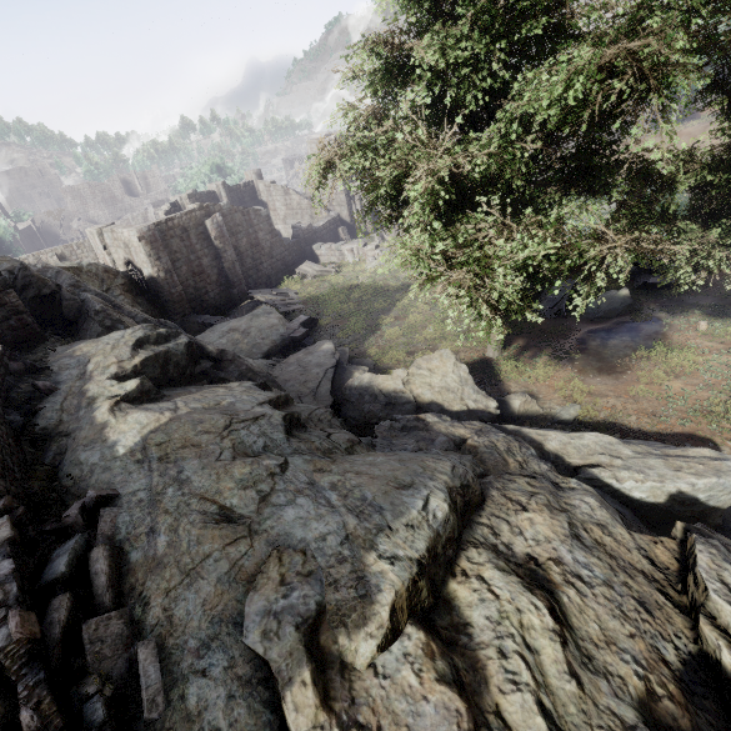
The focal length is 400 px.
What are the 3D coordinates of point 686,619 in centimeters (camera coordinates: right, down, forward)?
(360, 284, 444)

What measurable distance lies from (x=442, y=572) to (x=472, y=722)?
1432mm

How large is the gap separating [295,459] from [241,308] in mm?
24502

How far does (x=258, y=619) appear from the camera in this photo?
136 inches

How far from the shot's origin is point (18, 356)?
923 centimetres

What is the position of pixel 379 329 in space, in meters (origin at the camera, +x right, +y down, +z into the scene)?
(0.73, -1.96, 21.66)

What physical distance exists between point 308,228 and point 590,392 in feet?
96.1

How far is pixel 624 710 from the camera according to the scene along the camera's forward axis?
342cm

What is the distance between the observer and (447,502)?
15.7 ft

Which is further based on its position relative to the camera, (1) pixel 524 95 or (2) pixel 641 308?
(2) pixel 641 308

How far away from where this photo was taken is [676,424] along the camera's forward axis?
1137 cm

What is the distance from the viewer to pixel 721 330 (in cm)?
1423

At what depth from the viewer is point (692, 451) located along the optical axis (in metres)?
7.89

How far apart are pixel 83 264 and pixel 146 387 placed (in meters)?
18.3

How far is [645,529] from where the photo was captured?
22.2 ft

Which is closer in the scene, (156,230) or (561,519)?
(561,519)

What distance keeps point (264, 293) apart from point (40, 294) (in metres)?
16.9

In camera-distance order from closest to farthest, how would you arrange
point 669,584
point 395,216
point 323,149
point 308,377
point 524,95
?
point 669,584
point 524,95
point 395,216
point 323,149
point 308,377

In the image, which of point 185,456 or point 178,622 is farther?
point 185,456

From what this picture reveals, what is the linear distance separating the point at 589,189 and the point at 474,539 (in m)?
10.00

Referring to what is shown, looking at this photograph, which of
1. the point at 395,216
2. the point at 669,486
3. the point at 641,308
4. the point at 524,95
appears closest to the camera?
the point at 669,486

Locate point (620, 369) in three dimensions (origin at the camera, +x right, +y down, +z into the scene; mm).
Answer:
(8982, 130, 14064)

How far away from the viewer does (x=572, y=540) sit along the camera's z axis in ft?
17.1
